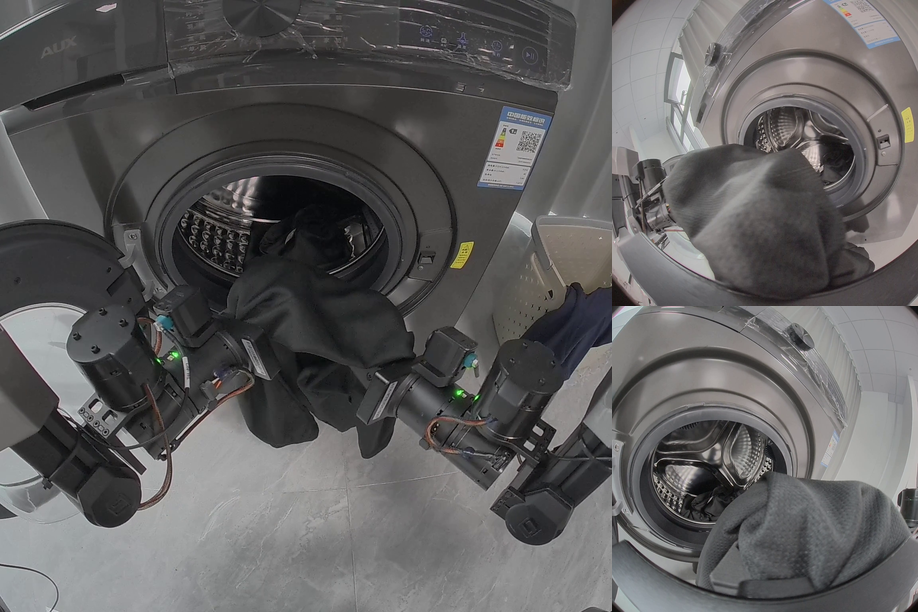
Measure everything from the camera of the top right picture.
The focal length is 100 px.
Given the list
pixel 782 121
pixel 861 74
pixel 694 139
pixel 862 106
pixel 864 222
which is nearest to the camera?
pixel 861 74

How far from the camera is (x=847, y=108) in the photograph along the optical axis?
11.5cm

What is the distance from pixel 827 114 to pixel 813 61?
84mm

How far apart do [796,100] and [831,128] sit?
32.2 cm

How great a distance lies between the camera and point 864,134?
4.49 inches

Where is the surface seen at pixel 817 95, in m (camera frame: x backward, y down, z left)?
(-0.133, -0.089, -0.077)

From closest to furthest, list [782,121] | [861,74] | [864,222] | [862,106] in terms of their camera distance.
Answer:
[861,74], [862,106], [864,222], [782,121]

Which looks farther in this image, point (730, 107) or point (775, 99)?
point (730, 107)

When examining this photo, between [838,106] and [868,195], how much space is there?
0.201 m

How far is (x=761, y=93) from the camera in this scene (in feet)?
0.607

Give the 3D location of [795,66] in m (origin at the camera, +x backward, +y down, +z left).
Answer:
(-0.125, -0.134, -0.041)

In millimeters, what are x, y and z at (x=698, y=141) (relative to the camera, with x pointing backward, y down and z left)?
(-2377, -277, 1666)

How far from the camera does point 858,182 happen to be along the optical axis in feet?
0.491

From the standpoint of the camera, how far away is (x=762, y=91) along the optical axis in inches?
7.13

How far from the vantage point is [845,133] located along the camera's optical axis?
129 mm

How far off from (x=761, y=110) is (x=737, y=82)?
0.084 meters

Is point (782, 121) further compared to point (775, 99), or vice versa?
point (782, 121)

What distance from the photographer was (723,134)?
1.019 feet

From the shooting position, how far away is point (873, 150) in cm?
11.3

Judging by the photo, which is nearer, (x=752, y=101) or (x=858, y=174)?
(x=858, y=174)

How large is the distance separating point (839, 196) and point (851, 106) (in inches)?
8.27

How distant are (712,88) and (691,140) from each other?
9.266ft

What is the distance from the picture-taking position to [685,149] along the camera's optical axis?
2854 mm
